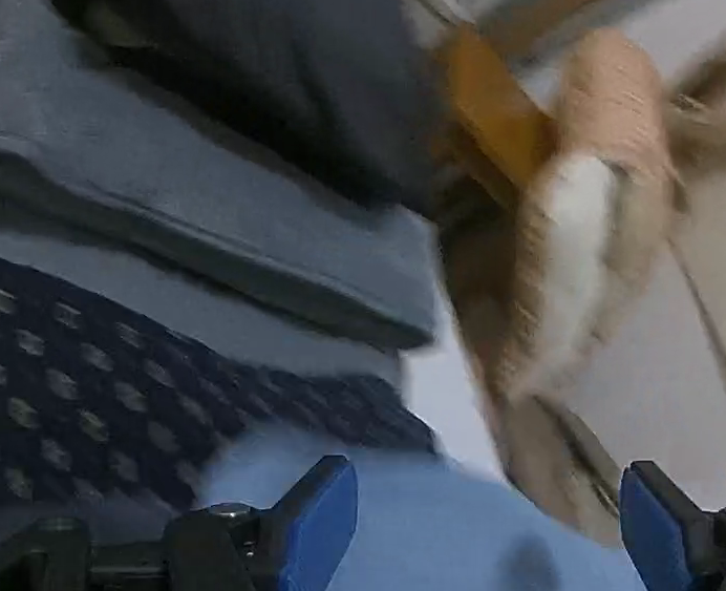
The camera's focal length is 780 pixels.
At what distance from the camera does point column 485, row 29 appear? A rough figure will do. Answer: 1701 mm
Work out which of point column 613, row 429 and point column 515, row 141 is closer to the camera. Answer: point column 515, row 141
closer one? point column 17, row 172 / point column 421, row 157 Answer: point column 17, row 172
